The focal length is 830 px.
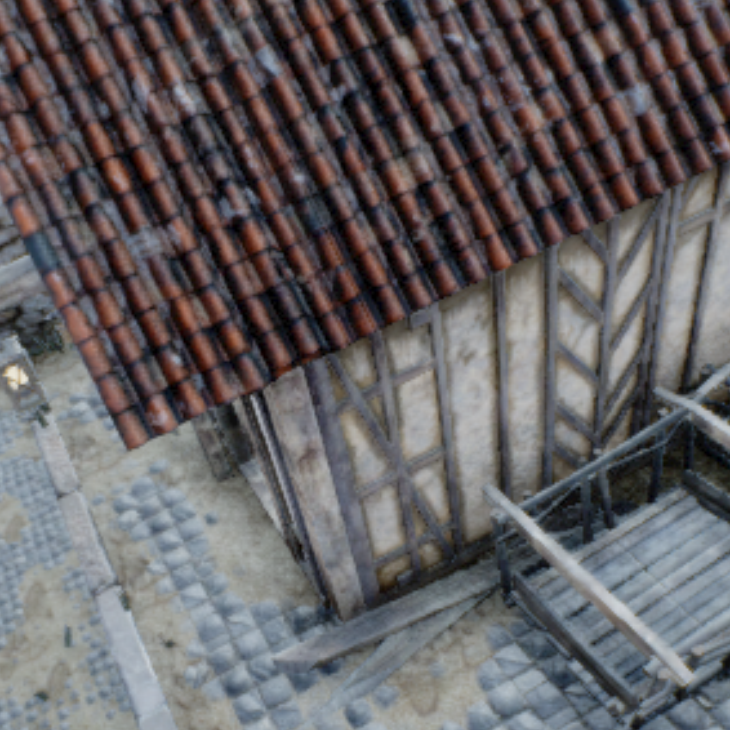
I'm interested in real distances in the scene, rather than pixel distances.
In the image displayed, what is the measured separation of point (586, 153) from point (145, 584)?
5.14 meters

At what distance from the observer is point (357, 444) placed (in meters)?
5.67

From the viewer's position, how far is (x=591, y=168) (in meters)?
5.46

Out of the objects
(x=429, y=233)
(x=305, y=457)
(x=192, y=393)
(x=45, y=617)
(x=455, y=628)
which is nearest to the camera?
(x=192, y=393)

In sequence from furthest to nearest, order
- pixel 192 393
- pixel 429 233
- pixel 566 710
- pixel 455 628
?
pixel 455 628 → pixel 566 710 → pixel 429 233 → pixel 192 393

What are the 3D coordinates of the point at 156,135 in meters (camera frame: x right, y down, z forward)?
(-1.23, -1.31, 4.82)

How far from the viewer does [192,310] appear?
15.4ft

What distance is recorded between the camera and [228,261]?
4764 millimetres

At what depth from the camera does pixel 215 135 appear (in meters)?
4.93

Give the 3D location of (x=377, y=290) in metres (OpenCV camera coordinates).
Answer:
(0.05, -0.42, 4.97)

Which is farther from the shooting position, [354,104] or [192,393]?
[354,104]

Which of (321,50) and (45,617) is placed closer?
(321,50)

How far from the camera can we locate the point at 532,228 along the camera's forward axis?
17.4 ft

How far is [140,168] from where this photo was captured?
4.74m

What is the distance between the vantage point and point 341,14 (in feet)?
17.0

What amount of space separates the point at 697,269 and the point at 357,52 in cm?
304

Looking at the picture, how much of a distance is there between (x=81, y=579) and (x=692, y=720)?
5310 millimetres

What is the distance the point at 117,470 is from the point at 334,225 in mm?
4747

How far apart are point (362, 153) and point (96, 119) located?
1.56 m

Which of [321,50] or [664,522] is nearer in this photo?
[321,50]

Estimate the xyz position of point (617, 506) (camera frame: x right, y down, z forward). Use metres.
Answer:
(2.16, 1.27, 7.38)

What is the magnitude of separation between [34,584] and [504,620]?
14.5 ft

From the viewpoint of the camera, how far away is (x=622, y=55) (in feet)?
18.3
